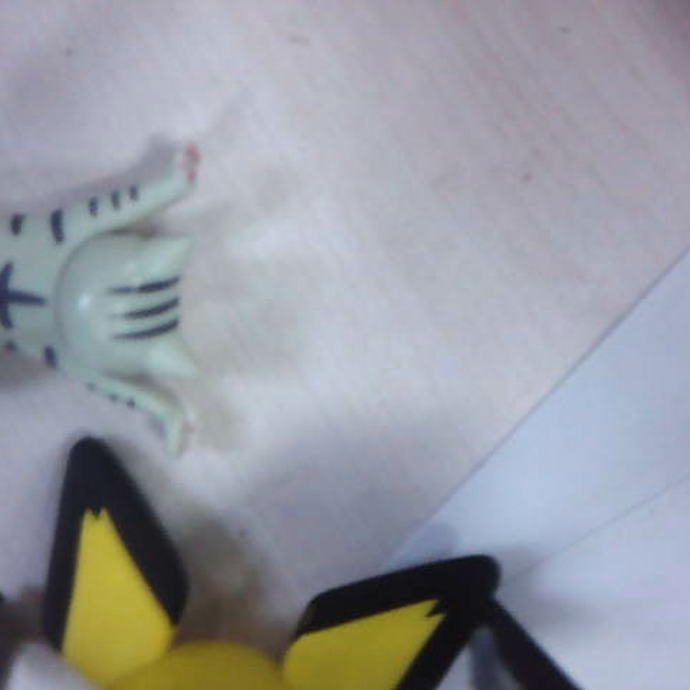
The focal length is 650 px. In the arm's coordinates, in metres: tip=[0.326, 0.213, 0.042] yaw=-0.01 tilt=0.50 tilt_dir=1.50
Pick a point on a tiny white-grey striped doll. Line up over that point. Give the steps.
Tiny white-grey striped doll: at (25, 288)
Going straight down, the gripper lands at: (248, 574)
Offset right in the picture ~ -0.028 m
Offset up in the picture ~ 0.044 m
Picture right, in the arm's axes = (cos(yaw), sin(yaw)) = (cos(-0.01), sin(-0.01)) = (1.000, -0.010)
Picture up, in the arm's axes = (-sin(yaw), cos(yaw)) = (0.010, 1.000)
Move = offset right * picture right + offset up * picture up = -0.028 * (1.000, -0.010) + 0.044 * (0.010, 1.000) = (-0.028, 0.044) m
Goal = tip + move = (0.326, 0.213) + (-0.028, 0.044) = (0.298, 0.257) m
Length of the move = sqrt((-0.028)**2 + 0.044**2) = 0.052 m
Lined up already (within 0.02 m)? 0.052 >= 0.02, so no
